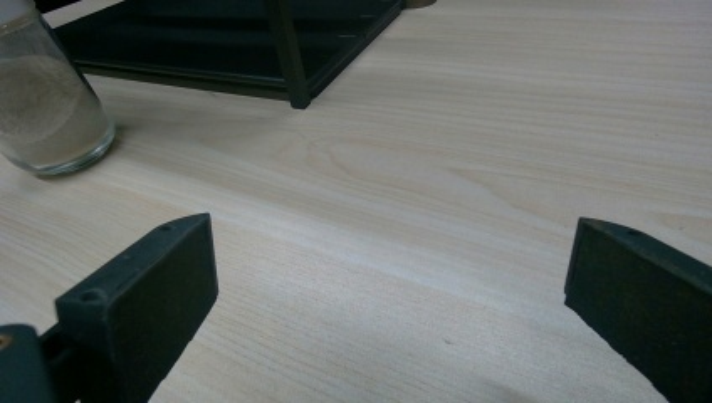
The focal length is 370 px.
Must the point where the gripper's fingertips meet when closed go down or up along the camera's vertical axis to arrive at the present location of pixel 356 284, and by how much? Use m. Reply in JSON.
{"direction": "down", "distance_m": 0.038}

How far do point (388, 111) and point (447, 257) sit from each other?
0.510ft

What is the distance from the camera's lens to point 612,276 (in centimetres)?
8.0

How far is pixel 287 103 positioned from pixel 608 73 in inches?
11.21

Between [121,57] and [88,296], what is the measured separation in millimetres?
469

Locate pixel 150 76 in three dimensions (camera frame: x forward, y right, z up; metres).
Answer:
(0.407, -0.230, 0.140)

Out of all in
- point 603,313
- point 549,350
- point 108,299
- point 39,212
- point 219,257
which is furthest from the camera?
point 39,212

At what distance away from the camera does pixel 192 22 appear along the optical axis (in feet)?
1.595

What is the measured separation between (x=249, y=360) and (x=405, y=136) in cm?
19.0

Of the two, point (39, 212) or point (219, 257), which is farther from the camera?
point (39, 212)

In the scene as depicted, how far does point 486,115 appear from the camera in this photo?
11.48 inches

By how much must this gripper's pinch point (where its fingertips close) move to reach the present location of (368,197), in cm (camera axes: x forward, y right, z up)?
(12.9, 0.0, 0.9)

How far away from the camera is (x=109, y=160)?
306 mm

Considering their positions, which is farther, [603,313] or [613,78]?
[613,78]

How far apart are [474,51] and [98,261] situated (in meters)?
0.371

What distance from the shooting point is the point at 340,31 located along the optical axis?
407 millimetres

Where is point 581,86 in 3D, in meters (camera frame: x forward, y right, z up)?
(0.305, 0.190, 0.097)

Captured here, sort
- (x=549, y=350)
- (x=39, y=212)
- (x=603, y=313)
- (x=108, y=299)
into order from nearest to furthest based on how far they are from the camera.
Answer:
(x=108, y=299) → (x=603, y=313) → (x=549, y=350) → (x=39, y=212)

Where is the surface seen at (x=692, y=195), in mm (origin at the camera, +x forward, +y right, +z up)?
(212, 197, 3)

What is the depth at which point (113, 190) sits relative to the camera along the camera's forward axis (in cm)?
27.7

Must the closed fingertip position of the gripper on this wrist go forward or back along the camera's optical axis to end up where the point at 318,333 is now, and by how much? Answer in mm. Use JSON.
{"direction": "forward", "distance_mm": 66}

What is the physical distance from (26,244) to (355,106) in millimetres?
261

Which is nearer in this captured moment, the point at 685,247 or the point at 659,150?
the point at 685,247

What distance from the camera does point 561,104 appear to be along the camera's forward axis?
0.289m

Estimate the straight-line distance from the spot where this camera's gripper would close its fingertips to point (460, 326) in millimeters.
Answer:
91

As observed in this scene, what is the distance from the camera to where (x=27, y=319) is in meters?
0.201

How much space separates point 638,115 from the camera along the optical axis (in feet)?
0.887
